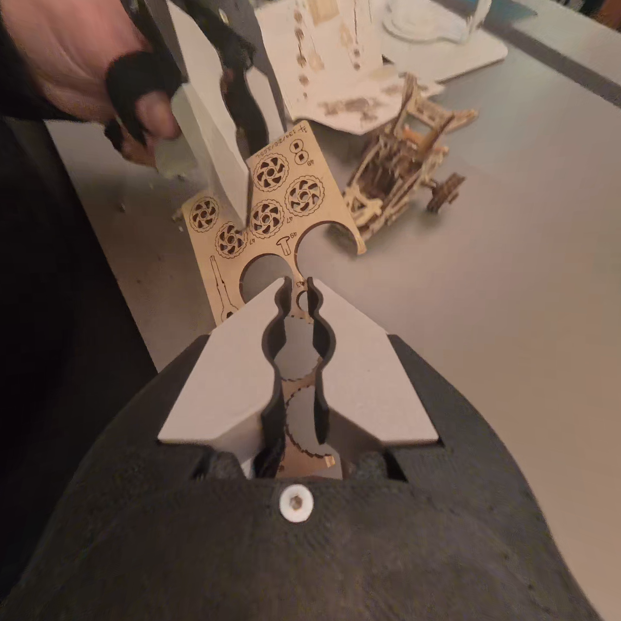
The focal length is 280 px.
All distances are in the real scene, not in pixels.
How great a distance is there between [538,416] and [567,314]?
89mm

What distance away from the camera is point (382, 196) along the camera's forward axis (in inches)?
9.07

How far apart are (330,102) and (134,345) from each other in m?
0.304

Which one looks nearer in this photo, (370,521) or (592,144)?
(370,521)

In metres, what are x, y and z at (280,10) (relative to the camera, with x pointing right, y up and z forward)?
(-0.030, 0.282, 0.262)

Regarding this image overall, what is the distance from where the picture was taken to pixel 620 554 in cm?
16.2

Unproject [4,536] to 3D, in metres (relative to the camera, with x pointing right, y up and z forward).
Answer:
(-0.179, -0.131, 0.160)

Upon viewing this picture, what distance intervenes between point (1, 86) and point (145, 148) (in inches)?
3.83

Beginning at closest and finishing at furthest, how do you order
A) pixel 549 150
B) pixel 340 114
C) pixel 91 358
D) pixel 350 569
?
pixel 350 569
pixel 91 358
pixel 340 114
pixel 549 150

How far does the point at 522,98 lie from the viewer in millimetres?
345

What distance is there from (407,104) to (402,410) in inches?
8.58

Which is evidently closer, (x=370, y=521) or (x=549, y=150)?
(x=370, y=521)

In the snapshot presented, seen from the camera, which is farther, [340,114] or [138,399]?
[340,114]

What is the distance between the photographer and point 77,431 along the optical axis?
16.9 centimetres

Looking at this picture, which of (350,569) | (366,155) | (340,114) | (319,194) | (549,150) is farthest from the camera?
(549,150)

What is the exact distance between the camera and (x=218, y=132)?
0.432 ft

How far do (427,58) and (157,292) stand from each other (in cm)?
43.6

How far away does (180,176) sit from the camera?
0.834 feet

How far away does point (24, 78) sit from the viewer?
168mm

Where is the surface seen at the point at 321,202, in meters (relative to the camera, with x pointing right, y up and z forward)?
(0.005, 0.055, 0.142)

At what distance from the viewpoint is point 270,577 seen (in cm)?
4.2

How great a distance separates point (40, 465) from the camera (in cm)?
16.3

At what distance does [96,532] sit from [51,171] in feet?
1.069
